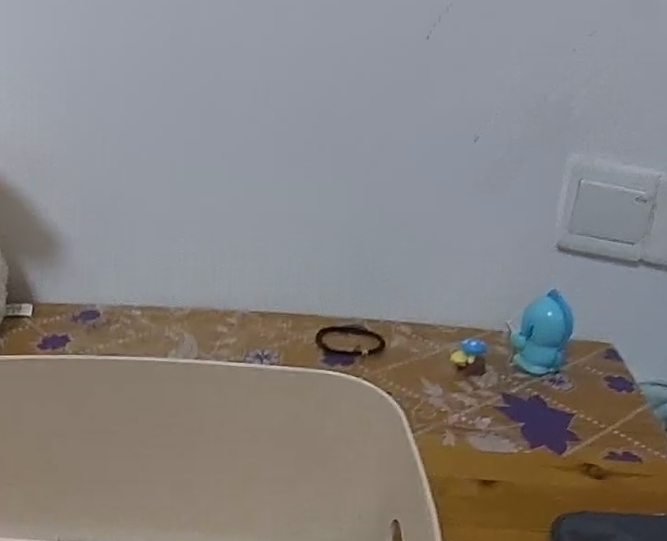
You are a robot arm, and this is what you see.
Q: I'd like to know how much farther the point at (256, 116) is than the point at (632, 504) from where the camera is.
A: approx. 167 mm
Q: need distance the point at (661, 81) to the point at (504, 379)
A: approx. 309 mm
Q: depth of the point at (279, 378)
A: approx. 319 mm
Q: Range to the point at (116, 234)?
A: approx. 631 mm
